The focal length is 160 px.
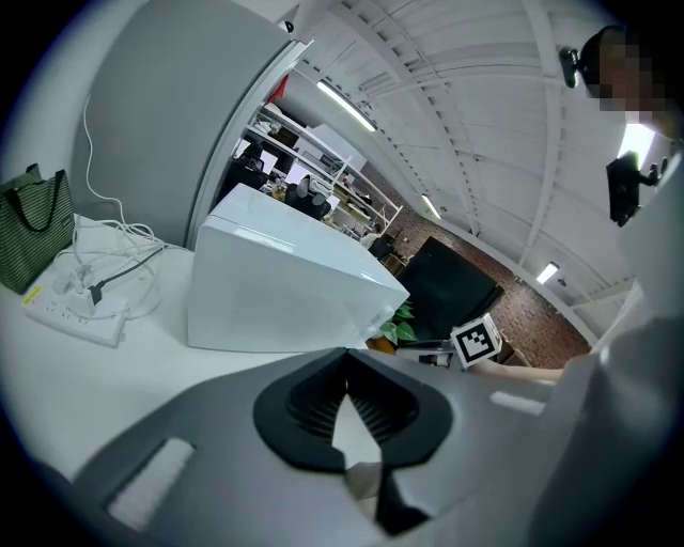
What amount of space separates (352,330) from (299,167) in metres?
2.772

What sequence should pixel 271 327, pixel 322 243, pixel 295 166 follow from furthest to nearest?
1. pixel 295 166
2. pixel 322 243
3. pixel 271 327

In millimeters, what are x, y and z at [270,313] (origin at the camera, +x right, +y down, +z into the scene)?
(-120, 68, 247)

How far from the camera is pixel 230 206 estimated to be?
0.200m

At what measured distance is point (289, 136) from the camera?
3.536 metres

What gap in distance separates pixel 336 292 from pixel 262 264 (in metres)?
0.135

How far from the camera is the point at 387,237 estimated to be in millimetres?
3143

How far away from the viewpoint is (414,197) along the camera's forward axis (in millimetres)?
4607

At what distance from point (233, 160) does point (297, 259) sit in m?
1.956

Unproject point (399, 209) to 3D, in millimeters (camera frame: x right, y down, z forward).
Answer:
(1495, -1693, 4099)

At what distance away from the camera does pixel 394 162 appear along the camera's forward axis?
345.1 centimetres

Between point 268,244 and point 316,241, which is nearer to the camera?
point 268,244

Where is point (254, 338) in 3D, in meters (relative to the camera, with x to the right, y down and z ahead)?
(-0.167, 0.124, 0.268)

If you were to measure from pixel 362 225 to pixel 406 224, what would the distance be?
107.62 inches

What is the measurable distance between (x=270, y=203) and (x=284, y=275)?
0.224 meters

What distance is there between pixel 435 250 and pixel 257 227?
674 millimetres

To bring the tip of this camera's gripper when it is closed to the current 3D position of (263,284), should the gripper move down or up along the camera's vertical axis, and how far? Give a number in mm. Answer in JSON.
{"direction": "up", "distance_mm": 36}

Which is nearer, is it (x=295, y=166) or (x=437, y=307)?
(x=437, y=307)

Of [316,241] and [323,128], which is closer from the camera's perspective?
[316,241]

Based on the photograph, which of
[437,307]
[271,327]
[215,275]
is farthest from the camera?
[437,307]

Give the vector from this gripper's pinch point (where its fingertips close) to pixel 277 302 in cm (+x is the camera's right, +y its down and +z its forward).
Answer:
(-11.2, -0.5, 12.9)

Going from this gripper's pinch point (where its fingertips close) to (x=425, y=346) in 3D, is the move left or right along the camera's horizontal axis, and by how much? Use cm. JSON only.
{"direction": "right", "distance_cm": 17.6}

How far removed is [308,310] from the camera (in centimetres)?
28.1

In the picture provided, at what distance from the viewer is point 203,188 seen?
0.370m

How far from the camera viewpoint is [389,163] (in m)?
3.694

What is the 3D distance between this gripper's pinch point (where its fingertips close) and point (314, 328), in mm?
235

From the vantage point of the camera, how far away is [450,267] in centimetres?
57.7
